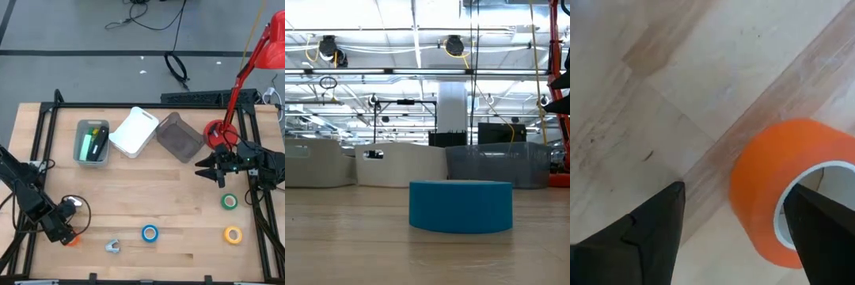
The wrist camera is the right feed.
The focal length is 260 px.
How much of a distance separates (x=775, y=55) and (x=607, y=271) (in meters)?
0.09

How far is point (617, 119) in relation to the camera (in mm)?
89

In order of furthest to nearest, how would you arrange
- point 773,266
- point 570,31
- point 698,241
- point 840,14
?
point 773,266, point 698,241, point 840,14, point 570,31

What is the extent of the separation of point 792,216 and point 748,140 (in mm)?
34

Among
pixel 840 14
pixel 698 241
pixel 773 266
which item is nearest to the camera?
pixel 840 14

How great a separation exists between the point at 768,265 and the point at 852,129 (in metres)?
0.08

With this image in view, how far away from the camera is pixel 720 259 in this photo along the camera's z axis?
128 mm

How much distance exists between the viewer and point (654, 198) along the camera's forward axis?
87 mm

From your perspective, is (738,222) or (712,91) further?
(738,222)

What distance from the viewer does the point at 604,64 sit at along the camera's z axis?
8.1 cm

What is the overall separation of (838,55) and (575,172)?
11.1 cm

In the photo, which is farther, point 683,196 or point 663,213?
point 683,196

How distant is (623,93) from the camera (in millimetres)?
86

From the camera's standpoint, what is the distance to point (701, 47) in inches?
3.47

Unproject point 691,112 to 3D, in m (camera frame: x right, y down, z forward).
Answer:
(-0.008, -0.011, 0.096)

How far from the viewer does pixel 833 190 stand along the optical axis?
0.365 feet

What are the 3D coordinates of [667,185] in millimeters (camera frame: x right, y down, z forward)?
(-18, 18, 104)

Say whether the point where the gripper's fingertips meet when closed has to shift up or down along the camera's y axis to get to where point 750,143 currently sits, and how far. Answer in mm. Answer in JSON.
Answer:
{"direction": "up", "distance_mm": 20}

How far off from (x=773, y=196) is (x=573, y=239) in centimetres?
8.0

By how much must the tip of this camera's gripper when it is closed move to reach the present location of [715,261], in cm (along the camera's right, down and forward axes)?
(-0.7, 3.9, 1.8)

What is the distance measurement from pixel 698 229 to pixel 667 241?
1.49 inches

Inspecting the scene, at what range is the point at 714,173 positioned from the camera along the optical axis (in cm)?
10.8

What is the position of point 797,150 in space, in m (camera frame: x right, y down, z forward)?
(0.030, 0.003, 0.090)

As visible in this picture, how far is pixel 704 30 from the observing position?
0.09 meters

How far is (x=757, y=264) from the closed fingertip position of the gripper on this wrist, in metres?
0.06

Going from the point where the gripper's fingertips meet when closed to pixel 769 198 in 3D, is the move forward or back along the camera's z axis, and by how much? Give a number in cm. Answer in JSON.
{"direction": "back", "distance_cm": 1.9}
